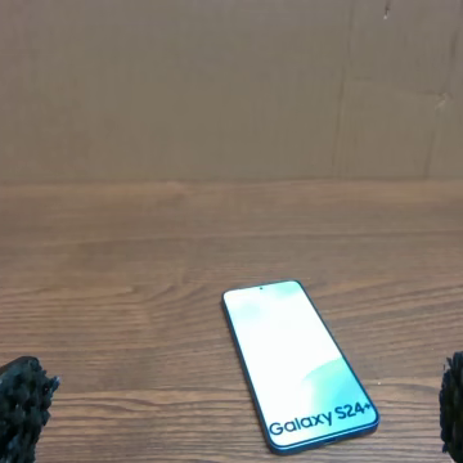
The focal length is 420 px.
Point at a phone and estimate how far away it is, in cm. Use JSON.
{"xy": [317, 410], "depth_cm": 27.1}
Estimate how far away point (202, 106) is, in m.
0.571
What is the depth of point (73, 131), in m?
0.576
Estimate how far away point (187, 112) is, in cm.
57.4
